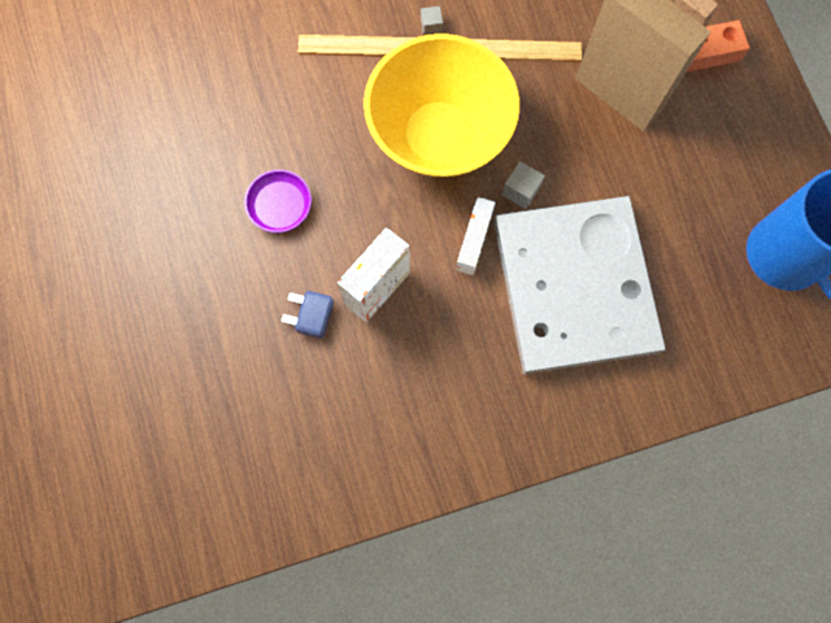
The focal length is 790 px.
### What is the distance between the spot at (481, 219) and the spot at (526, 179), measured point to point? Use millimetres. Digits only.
62

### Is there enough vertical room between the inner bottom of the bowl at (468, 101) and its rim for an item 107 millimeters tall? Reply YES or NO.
NO

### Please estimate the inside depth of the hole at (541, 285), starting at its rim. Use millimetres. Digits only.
10

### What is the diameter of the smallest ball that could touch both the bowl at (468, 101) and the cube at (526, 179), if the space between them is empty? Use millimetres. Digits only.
29

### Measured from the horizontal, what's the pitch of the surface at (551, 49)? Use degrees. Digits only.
0

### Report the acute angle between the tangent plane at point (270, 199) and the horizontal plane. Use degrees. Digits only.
0

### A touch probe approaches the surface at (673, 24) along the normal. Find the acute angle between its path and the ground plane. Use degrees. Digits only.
90

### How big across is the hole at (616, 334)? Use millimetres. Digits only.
14

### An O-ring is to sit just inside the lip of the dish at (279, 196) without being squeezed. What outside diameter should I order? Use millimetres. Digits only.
63

